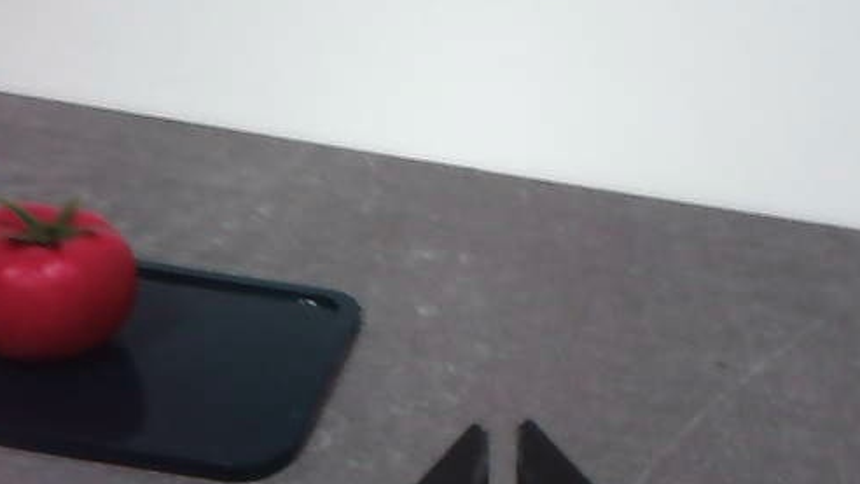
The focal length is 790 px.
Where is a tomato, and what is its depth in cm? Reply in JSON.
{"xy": [39, 276], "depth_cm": 36.0}
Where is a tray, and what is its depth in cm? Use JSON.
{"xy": [210, 385], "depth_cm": 39.0}
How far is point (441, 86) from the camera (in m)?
0.72
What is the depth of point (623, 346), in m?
0.50
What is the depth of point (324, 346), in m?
0.43
